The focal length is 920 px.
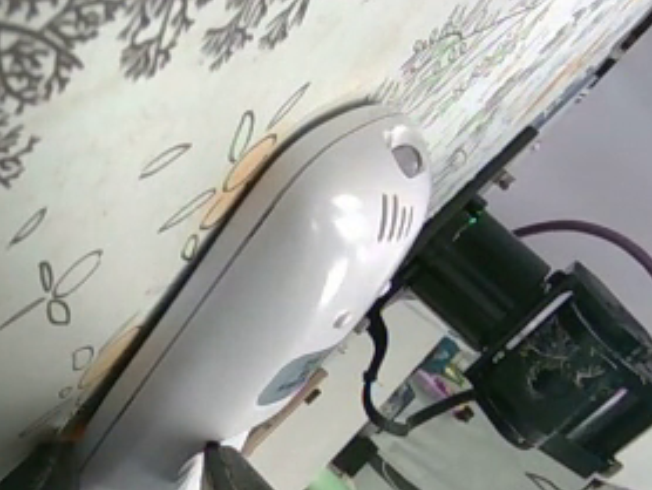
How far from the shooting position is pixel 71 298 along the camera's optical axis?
0.314ft

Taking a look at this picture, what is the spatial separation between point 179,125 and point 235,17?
0.038 feet

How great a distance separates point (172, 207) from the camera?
4.02 inches

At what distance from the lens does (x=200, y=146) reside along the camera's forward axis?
3.73 inches

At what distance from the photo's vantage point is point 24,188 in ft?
0.219

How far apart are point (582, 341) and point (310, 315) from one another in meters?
0.393

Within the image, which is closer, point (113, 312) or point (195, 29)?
point (195, 29)

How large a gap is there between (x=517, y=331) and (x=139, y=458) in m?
0.401

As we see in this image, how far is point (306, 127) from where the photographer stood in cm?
12.6

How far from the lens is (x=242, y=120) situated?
3.96 inches

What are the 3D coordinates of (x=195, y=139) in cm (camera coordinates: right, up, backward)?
(-1.3, 1.0, -9.1)

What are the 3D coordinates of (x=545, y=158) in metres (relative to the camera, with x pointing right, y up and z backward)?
(0.175, 0.068, -0.816)

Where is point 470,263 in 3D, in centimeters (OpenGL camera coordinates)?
(7.6, -1.1, -52.5)

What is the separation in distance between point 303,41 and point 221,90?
0.046 feet

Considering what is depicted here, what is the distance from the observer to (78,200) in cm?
7.7

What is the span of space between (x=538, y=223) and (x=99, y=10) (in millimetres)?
808

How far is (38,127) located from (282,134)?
0.059m

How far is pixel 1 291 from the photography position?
7.7 cm

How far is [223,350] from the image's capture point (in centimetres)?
13.1
